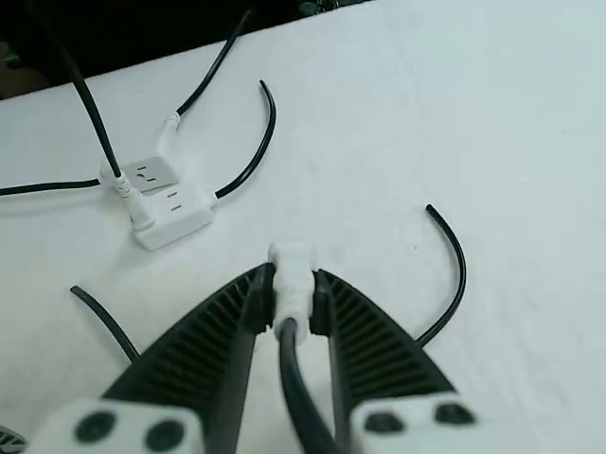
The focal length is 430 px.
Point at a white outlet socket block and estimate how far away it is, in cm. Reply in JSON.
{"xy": [182, 207], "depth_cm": 27.1}
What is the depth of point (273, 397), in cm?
22.0
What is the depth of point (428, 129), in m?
0.29
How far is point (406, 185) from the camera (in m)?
0.27
